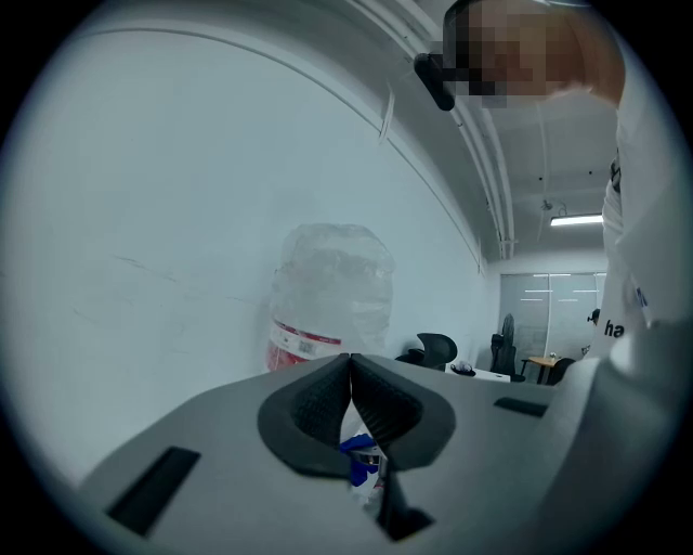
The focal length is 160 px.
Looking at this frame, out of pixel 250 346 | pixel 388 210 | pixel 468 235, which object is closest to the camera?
pixel 250 346

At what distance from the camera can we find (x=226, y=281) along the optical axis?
32.9cm

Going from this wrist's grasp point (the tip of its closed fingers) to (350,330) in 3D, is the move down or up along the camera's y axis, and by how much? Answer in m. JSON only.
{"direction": "down", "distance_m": 0.028}

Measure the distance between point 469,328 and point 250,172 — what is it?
252.8cm

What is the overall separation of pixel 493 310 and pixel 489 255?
123.7cm

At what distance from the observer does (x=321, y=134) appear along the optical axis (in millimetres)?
492

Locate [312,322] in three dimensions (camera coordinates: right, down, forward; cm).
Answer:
(-5.2, 7.0, 23.3)

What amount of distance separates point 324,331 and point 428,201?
1.137m

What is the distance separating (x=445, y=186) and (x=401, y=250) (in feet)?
3.709

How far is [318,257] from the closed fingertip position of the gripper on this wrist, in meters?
0.152

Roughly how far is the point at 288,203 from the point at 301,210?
0.143ft

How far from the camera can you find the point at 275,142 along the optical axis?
39.4 cm

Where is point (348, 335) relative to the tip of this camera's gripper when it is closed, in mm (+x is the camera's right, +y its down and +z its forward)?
(-7, 37, 125)

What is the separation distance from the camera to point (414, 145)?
0.963 m

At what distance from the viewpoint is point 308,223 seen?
1.526ft

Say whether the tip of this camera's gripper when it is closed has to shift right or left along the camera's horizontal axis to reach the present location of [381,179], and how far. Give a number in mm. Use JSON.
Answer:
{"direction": "right", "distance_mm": 151}

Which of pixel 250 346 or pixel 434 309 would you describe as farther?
pixel 434 309

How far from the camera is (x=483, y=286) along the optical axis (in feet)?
8.333

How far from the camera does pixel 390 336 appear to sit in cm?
70.0

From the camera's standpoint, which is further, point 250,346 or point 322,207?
point 322,207

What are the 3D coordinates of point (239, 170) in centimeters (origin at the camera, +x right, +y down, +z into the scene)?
(-28.3, -27.4, 33.9)

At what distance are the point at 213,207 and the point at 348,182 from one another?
45.1cm

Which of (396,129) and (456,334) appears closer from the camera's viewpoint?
(396,129)

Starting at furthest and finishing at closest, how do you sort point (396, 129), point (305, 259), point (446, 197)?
point (446, 197), point (396, 129), point (305, 259)

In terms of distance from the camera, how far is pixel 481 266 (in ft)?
7.709

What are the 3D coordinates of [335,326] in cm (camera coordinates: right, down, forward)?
(-1.8, 7.6, 23.2)

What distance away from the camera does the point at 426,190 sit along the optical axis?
0.999 meters
